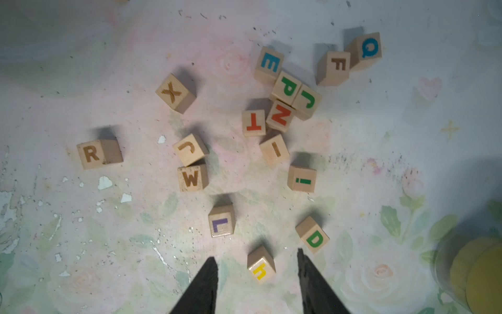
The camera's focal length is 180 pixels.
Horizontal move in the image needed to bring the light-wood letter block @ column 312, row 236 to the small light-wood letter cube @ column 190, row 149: left.
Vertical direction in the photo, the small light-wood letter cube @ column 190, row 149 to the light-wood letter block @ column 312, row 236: down.
